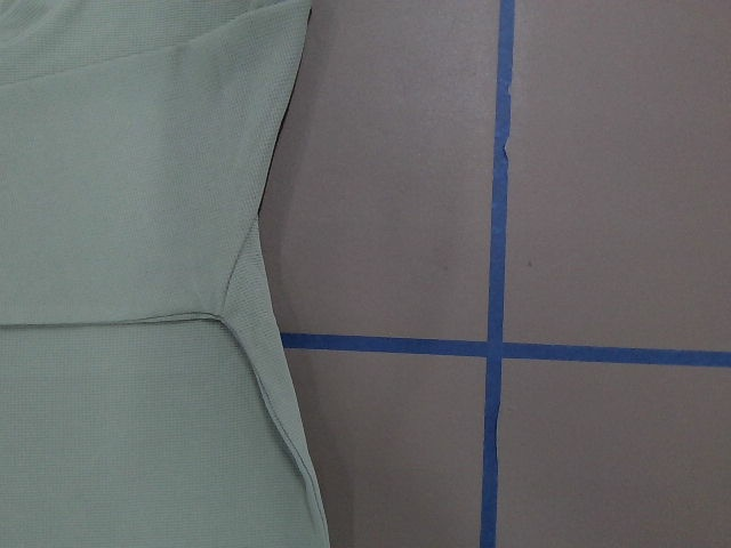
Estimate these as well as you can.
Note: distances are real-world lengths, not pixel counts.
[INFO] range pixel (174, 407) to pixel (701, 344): 344 mm
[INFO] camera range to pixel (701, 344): 342 mm
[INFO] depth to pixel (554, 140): 352 mm
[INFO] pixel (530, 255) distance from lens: 347 mm
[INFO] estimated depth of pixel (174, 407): 341 mm
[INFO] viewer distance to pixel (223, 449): 339 mm
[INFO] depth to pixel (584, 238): 347 mm
